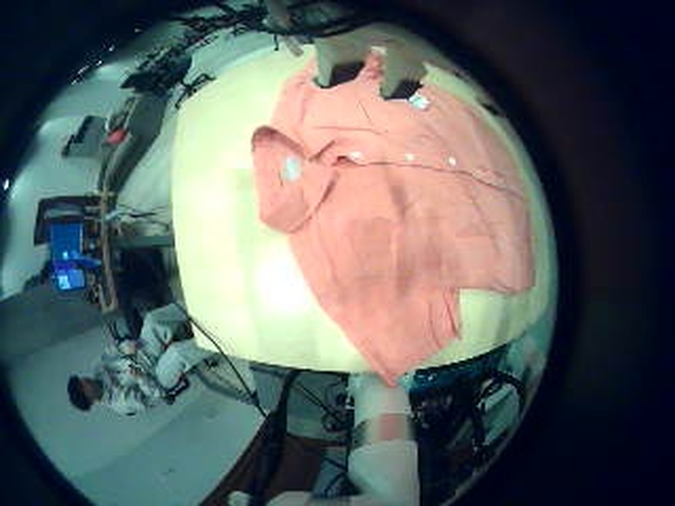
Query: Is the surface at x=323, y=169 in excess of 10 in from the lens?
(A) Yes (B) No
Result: (B) No
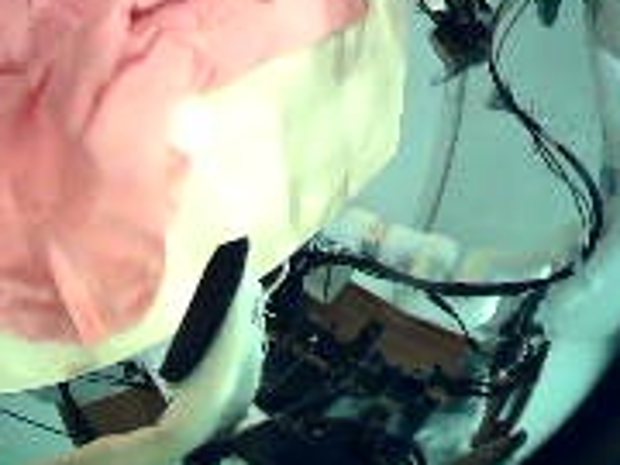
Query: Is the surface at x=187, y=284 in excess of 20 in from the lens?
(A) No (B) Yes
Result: (A) No
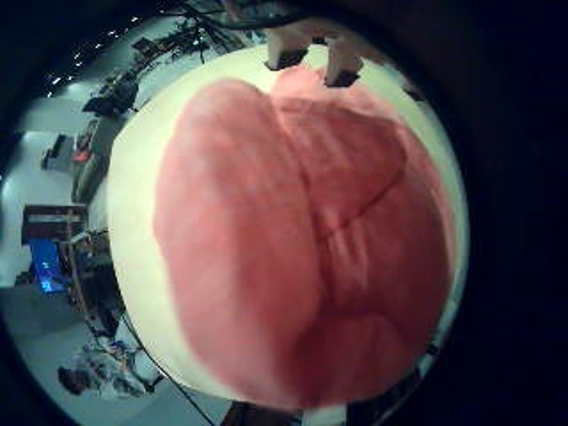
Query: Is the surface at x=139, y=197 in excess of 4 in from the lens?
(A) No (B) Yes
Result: (B) Yes
